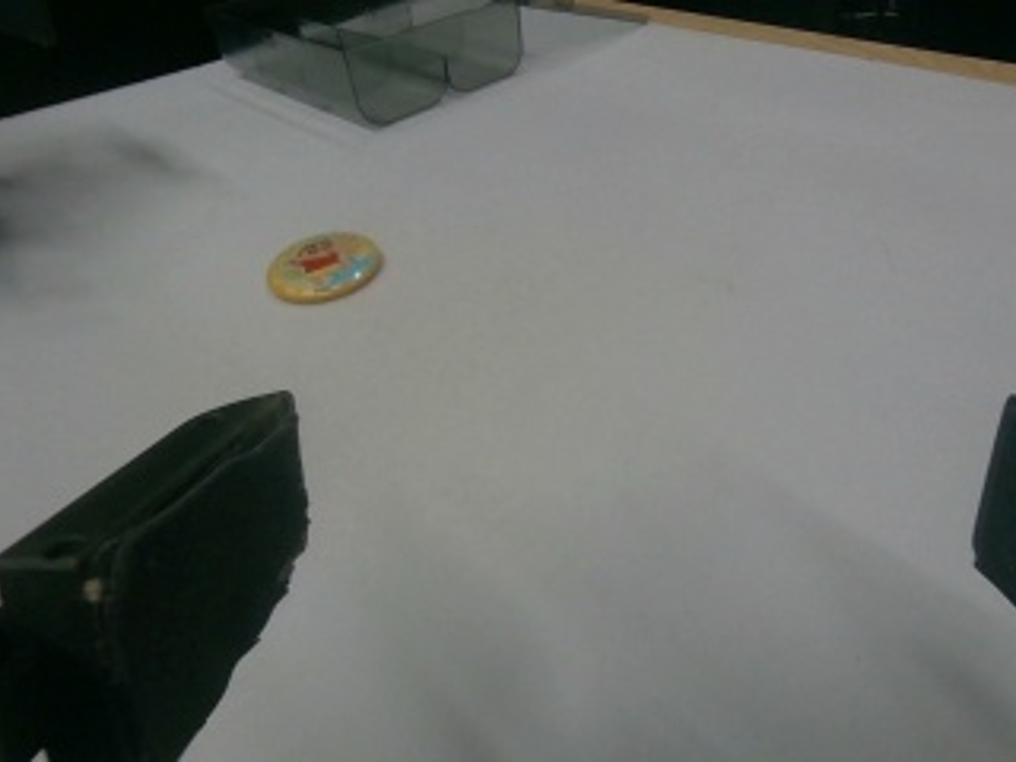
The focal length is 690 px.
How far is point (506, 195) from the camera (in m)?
0.31
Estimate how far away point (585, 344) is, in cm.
22.7
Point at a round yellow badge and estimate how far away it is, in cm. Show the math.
Pixel: (328, 265)
Endpoints: (267, 281), (378, 254)
Size in the image = sqrt((378 - 267)^2 + (281 - 254)^2) = 114 px
Actual size: about 4.3 cm
Depth = focal length * actual size / size in the image = 690 * 4.3 / 114 = 26.0 cm
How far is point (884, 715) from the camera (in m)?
0.13
